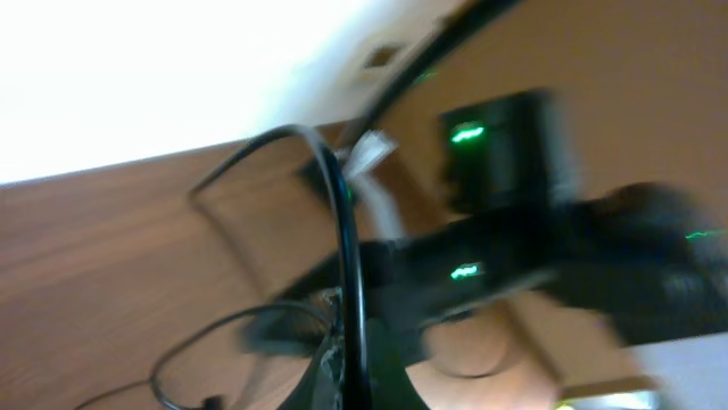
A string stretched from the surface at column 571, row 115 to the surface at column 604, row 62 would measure 10.1cm.
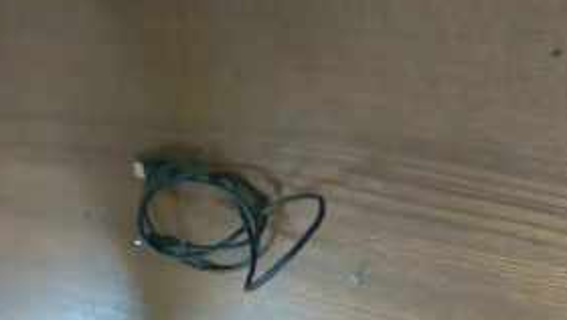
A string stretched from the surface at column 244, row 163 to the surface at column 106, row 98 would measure 13.3cm.
